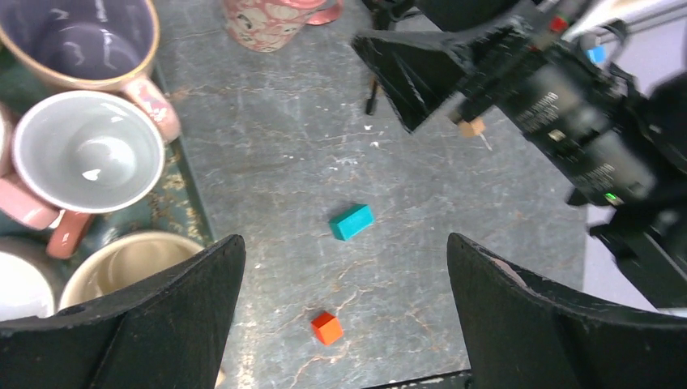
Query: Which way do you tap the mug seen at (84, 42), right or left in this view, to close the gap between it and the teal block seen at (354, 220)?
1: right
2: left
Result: 1: right
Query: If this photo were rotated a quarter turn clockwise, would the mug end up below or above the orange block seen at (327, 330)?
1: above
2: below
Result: 1: above
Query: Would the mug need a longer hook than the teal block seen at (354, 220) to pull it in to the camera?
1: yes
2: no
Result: 2: no
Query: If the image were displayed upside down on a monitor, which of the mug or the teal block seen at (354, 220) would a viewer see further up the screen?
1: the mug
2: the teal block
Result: 2: the teal block
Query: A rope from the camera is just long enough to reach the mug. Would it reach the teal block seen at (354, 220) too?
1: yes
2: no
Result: 2: no
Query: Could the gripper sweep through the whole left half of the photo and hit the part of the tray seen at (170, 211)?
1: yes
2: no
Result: 1: yes
